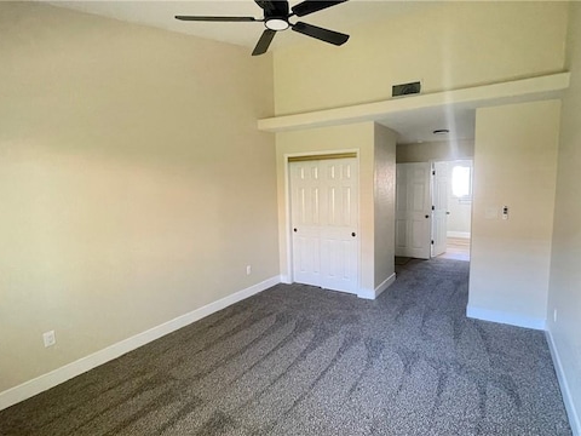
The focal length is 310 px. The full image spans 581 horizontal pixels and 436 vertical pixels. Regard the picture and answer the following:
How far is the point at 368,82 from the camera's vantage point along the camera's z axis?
374 centimetres

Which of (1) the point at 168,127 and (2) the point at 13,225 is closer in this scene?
(2) the point at 13,225

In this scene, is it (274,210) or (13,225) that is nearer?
(13,225)

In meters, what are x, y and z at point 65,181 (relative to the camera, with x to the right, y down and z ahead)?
(-1.82, -0.30, 2.73)

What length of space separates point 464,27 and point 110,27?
11.3 ft

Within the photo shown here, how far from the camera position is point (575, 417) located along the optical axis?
5.77 feet

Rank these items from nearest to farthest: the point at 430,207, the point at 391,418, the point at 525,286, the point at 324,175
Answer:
the point at 391,418, the point at 525,286, the point at 324,175, the point at 430,207

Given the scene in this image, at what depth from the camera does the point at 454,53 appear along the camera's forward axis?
315cm

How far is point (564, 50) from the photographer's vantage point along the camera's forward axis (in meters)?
2.63

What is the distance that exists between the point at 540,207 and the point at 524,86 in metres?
1.23

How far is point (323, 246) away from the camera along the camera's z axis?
4.65 metres

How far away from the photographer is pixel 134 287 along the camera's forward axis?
324 centimetres

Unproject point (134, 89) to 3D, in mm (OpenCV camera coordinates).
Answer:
(-1463, -1234, 3112)

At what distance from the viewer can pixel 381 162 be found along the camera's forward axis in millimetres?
4215

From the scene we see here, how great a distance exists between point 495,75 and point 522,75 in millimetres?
234

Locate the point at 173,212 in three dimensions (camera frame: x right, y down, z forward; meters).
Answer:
(-1.25, -0.06, 3.51)

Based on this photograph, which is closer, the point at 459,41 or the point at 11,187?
the point at 11,187

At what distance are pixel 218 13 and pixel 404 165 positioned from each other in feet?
15.1

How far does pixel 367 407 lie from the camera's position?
2159 mm

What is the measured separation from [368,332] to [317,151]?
8.21ft

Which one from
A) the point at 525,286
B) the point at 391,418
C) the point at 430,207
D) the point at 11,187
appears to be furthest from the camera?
the point at 430,207

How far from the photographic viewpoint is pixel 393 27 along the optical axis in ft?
11.5

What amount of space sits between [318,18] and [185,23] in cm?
139
